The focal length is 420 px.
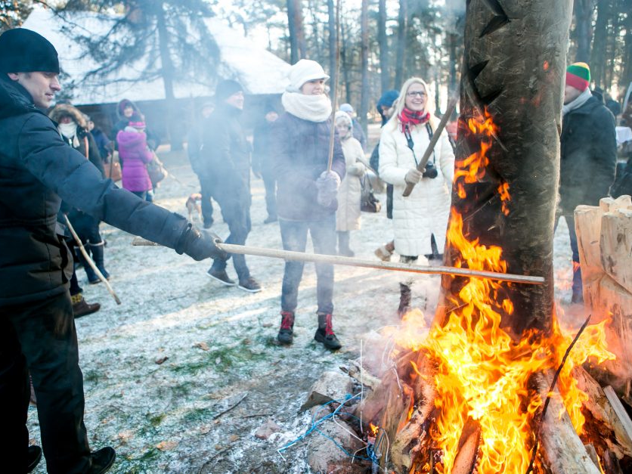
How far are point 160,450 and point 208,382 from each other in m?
0.80

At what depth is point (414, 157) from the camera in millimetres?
4204

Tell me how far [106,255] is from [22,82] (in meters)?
5.85

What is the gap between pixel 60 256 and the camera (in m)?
2.38

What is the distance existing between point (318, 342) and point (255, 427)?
49.9 inches

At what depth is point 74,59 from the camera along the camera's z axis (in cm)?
2033

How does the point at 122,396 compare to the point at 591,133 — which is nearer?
the point at 122,396

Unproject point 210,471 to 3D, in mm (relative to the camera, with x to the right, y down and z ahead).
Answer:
(-661, 1467, 2623)

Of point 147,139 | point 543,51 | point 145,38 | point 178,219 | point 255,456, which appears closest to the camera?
point 543,51

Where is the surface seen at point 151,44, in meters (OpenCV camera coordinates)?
(-8.20, -9.57, 20.80)

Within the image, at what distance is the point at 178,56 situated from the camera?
2135 centimetres

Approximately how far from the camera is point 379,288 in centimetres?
549

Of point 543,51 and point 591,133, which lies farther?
point 591,133

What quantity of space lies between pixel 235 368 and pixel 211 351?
1.40 ft

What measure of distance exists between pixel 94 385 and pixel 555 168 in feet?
12.5

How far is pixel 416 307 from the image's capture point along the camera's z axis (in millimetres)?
4810

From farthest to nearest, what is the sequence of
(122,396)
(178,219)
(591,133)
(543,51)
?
(591,133), (122,396), (178,219), (543,51)

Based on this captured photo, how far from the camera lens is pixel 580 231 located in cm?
249

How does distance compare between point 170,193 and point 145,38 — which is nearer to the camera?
point 170,193

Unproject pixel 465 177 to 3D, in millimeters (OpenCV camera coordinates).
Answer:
(761, -305, 2174)

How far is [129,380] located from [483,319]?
119 inches

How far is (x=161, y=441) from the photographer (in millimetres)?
2926

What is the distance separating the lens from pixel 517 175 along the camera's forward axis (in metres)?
2.01
